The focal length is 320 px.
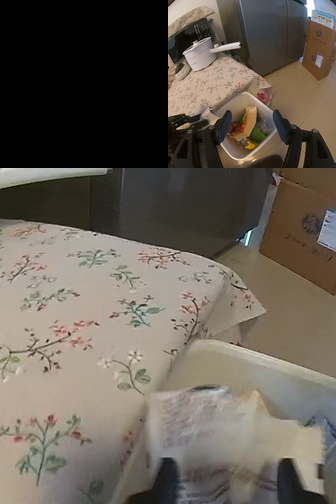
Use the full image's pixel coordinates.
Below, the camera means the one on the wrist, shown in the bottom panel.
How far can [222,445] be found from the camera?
0.390ft

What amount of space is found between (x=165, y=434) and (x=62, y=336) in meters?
0.137

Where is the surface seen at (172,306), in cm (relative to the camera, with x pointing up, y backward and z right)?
(2.4, -25.9, 0.3)

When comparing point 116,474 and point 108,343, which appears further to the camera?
point 108,343

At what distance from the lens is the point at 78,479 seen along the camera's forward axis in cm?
14.8

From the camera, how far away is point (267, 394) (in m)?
0.318

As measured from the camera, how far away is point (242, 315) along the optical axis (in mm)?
353

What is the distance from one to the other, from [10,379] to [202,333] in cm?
17.8

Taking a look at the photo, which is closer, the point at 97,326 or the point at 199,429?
the point at 199,429

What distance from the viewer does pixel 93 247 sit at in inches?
13.55

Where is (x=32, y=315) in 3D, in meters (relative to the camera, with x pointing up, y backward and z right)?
(0.021, -0.248, -0.114)

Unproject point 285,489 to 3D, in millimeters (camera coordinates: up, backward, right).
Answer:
(-50, -89, 38)

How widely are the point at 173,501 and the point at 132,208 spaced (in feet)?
1.631

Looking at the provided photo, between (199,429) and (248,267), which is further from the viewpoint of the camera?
(248,267)

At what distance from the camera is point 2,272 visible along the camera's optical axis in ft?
0.996

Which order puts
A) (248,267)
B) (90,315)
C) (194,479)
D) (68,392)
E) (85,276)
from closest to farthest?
(194,479) → (68,392) → (90,315) → (85,276) → (248,267)

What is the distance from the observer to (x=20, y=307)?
256 millimetres

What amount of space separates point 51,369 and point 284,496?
167 millimetres

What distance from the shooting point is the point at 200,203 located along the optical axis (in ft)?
2.314

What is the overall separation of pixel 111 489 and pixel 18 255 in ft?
0.954

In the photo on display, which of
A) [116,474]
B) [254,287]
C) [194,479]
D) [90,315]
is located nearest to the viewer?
[194,479]

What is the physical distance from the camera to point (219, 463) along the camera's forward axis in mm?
118

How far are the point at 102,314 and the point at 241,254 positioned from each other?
919mm
